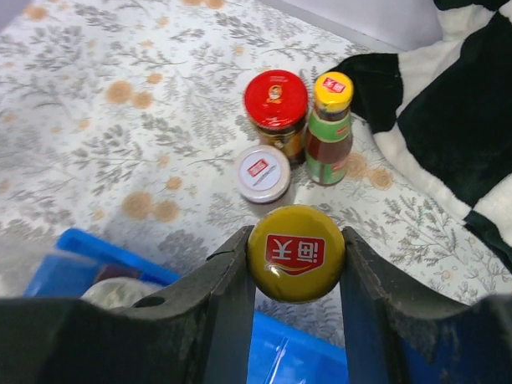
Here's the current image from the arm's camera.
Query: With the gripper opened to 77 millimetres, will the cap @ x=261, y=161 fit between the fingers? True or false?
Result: true
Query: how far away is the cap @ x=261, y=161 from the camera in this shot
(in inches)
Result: Approximately 15.1 inches.
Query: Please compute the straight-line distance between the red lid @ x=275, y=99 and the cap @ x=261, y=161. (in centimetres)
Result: Looks like 6.7 centimetres.
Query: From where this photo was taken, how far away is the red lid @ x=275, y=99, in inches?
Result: Close to 14.2 inches.
